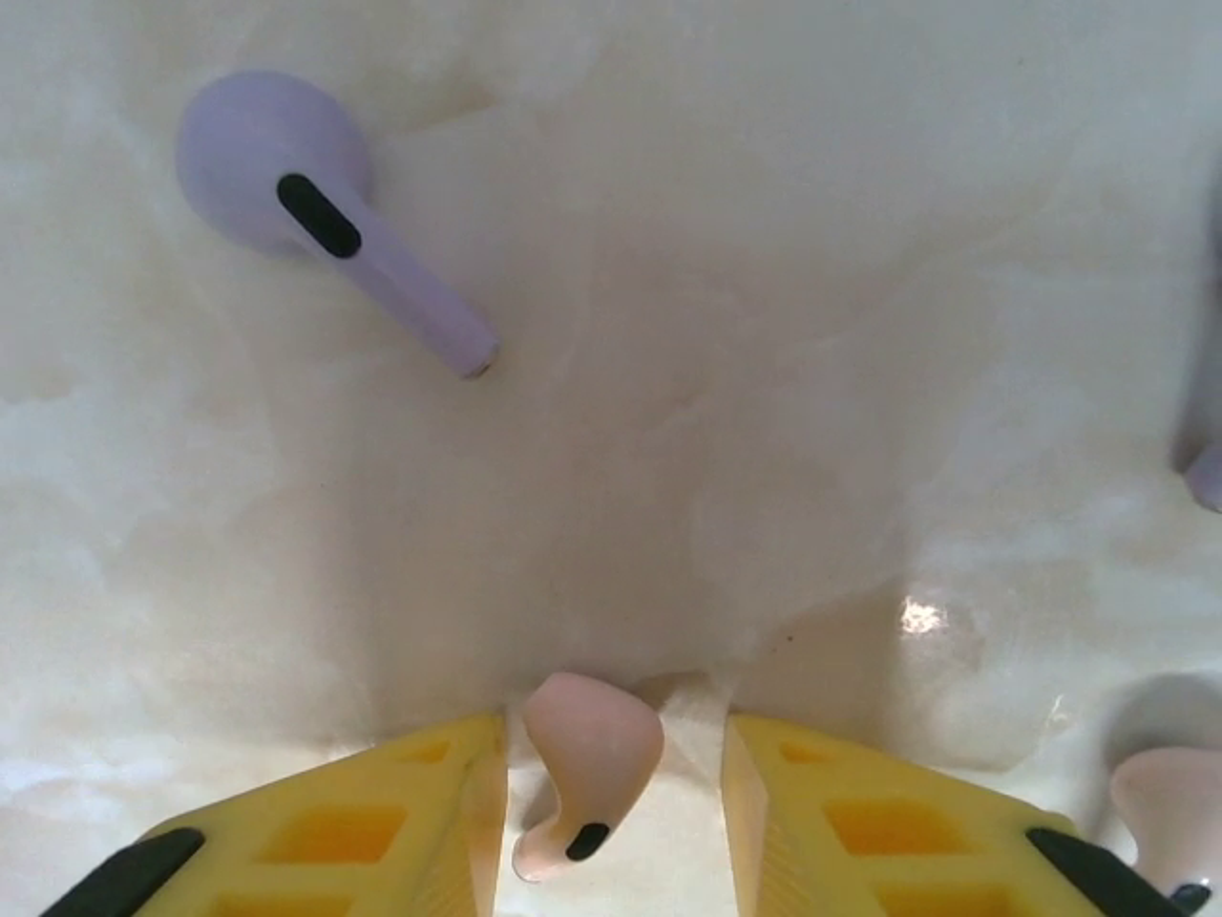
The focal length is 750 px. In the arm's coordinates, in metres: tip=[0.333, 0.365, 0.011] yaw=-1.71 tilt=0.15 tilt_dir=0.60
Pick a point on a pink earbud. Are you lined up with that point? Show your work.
Pink earbud: pixel (589, 751)
Spot straight below the gripper: (616, 750)
Error right in the image ≈ -0.002 m
Error up in the image ≈ 0.009 m
Image right, in the arm's axes = (cos(yaw), sin(yaw)) = (cos(-1.71), sin(-1.71)) = (-0.139, -0.990)
Image up, in the arm's axes = (-sin(yaw), cos(yaw)) = (0.990, -0.139)
Move = error right * image right + error up * image up = -0.002 * (-0.139, -0.990) + 0.009 * (0.990, -0.139) = (0.009, 0.001) m
Target = tip + move = (0.333, 0.365) + (0.009, 0.001) = (0.342, 0.366) m
Distance to move = sqrt(0.009^2 + 0.001^2) = 0.009 m
Lined up (within 0.02 m)? 0.009 < 0.02, so yes
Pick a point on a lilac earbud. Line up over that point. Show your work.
Lilac earbud: pixel (316, 191)
Spot straight below the gripper: (616, 750)
Error right in the image ≈ -0.023 m
Error up in the image ≈ 0.065 m
Image right, in the arm's axes = (cos(yaw), sin(yaw)) = (cos(-1.71), sin(-1.71)) = (-0.139, -0.990)
Image up, in the arm's axes = (-sin(yaw), cos(yaw)) = (0.990, -0.139)
Move = error right * image right + error up * image up = -0.023 * (-0.139, -0.990) + 0.065 * (0.990, -0.139) = (0.068, 0.014) m
Target = tip + move = (0.333, 0.365) + (0.068, 0.014) = (0.401, 0.379) m
Distance to move = sqrt(0.068^2 + 0.014^2) = 0.069 m
Lined up before the move (within 0.02 m)? 0.069 >= 0.02, so no
